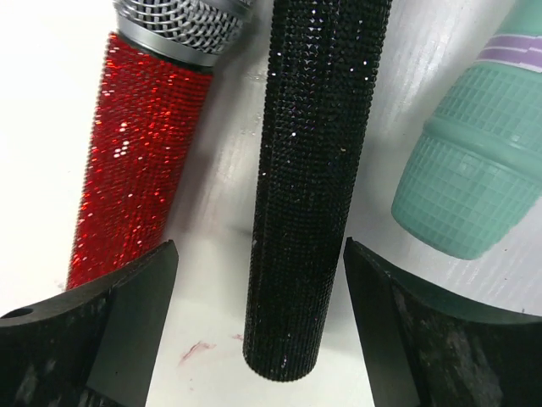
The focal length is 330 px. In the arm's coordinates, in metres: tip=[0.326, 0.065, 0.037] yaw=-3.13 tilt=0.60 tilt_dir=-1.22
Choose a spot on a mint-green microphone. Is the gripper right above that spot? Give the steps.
Mint-green microphone: at (471, 180)
Where the gripper would land: (259, 249)
Gap right in the picture ~ 0.074 m
Gap up in the picture ~ 0.039 m
Picture right, in the arm's axes = (cos(yaw), sin(yaw)) = (cos(-3.13), sin(-3.13)) = (-1.000, -0.012)
Picture up, in the arm's axes = (-sin(yaw), cos(yaw)) = (0.012, -1.000)
Move = gap right * picture right + gap up * picture up = 0.074 * (-1.000, -0.012) + 0.039 * (0.012, -1.000) = (-0.074, -0.040) m
Target = tip + move = (0.326, 0.065) + (-0.074, -0.040) = (0.252, 0.025) m
Distance to move = sqrt((-0.074)**2 + (-0.040)**2) = 0.084 m
Lined up (within 0.02 m)? 0.084 >= 0.02, so no
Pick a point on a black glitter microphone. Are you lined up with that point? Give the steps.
Black glitter microphone: at (326, 41)
Where the gripper would land: (259, 249)
Gap right in the picture ~ 0.028 m
Gap up in the picture ~ 0.081 m
Picture right, in the arm's axes = (cos(yaw), sin(yaw)) = (cos(-3.13), sin(-3.13)) = (-1.000, -0.012)
Picture up, in the arm's axes = (-sin(yaw), cos(yaw)) = (0.012, -1.000)
Move = gap right * picture right + gap up * picture up = 0.028 * (-1.000, -0.012) + 0.081 * (0.012, -1.000) = (-0.027, -0.081) m
Target = tip + move = (0.326, 0.065) + (-0.027, -0.081) = (0.299, -0.016) m
Distance to move = sqrt((-0.027)**2 + (-0.081)**2) = 0.085 m
Lined up (within 0.02 m)? 0.085 >= 0.02, so no
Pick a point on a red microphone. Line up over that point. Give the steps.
Red microphone: at (166, 46)
Where the gripper would land: (259, 249)
Gap right in the picture ~ -0.024 m
Gap up in the picture ~ 0.081 m
Picture right, in the arm's axes = (cos(yaw), sin(yaw)) = (cos(-3.13), sin(-3.13)) = (-1.000, -0.012)
Picture up, in the arm's axes = (-sin(yaw), cos(yaw)) = (0.012, -1.000)
Move = gap right * picture right + gap up * picture up = -0.024 * (-1.000, -0.012) + 0.081 * (0.012, -1.000) = (0.025, -0.081) m
Target = tip + move = (0.326, 0.065) + (0.025, -0.081) = (0.351, -0.016) m
Distance to move = sqrt(0.025**2 + (-0.081)**2) = 0.085 m
Already lined up (within 0.02 m)? 0.085 >= 0.02, so no
